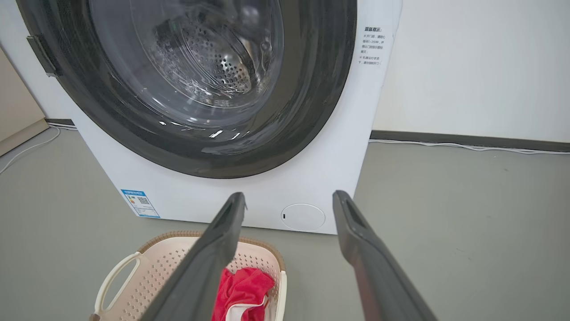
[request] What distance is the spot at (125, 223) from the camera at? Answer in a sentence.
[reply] The camera's distance to the spot at (125, 223) comes out to 62.4 cm.
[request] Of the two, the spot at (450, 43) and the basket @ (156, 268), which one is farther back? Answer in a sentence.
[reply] Measured from the camera, the farther of the spot at (450, 43) and the basket @ (156, 268) is the spot at (450, 43).
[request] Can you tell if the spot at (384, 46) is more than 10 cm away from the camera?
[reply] Yes
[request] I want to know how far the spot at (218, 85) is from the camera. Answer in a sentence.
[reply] Looking through the camera, the spot at (218, 85) is about 38.4 cm away.
